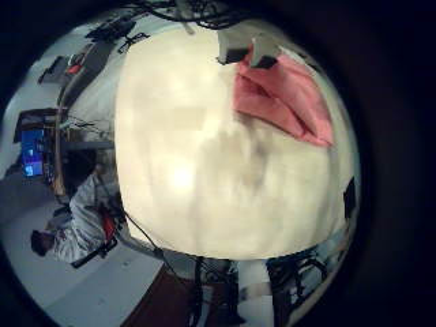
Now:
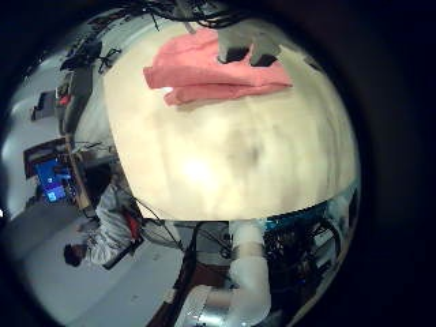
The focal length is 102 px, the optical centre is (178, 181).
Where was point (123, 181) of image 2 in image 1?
[106, 174]
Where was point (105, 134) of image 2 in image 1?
[101, 116]
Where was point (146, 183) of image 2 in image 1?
[147, 200]
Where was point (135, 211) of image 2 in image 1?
[113, 209]
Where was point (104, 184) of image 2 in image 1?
[85, 173]
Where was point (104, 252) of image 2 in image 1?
[72, 250]
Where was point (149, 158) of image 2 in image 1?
[162, 169]
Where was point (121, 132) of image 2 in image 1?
[129, 119]
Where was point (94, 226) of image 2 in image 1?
[66, 218]
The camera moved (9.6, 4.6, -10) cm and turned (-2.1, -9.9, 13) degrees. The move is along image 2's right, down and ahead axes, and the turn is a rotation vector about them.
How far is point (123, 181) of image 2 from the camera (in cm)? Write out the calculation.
Same point in image 1: (106, 174)
Lens distortion: too large to triangulate
Depth by eye ≈ 158.3 cm
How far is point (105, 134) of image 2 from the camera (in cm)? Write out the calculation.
Same point in image 1: (101, 116)
Lens distortion: too large to triangulate
Depth by eye ≈ 149.5 cm
